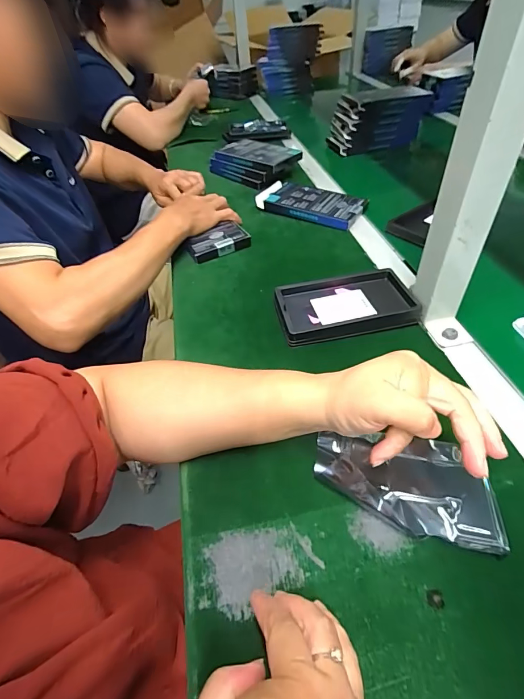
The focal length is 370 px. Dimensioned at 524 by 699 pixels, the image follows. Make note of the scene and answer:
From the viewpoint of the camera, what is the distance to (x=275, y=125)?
992 mm

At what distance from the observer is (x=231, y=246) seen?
58.2cm

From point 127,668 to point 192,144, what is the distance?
3.622ft

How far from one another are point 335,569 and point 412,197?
2.704 feet

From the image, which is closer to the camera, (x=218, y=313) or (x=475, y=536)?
(x=475, y=536)

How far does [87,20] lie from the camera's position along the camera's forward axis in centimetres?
101.5

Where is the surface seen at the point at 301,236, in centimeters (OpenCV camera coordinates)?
(6.7, -19.3, 62.6)

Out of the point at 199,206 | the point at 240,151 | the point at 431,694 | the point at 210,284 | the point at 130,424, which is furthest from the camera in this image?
the point at 240,151

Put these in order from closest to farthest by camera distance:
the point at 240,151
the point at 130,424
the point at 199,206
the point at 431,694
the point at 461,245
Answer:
the point at 431,694, the point at 130,424, the point at 461,245, the point at 199,206, the point at 240,151

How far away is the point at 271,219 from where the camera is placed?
2.203 ft

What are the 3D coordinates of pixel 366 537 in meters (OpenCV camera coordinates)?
(0.080, 0.145, 0.283)

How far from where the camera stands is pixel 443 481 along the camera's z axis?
1.000 feet

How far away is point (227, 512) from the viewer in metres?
0.303

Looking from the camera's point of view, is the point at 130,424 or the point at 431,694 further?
the point at 130,424

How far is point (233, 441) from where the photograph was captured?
309 millimetres

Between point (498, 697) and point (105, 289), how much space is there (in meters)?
0.500

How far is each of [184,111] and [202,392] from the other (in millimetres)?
1071

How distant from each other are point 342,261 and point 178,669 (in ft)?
1.608

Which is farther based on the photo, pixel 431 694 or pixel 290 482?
pixel 290 482

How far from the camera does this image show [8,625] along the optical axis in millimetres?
205

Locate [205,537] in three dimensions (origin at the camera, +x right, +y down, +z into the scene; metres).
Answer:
(-0.045, 0.149, 0.290)

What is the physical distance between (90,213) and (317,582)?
0.767m

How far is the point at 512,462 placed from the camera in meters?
0.320
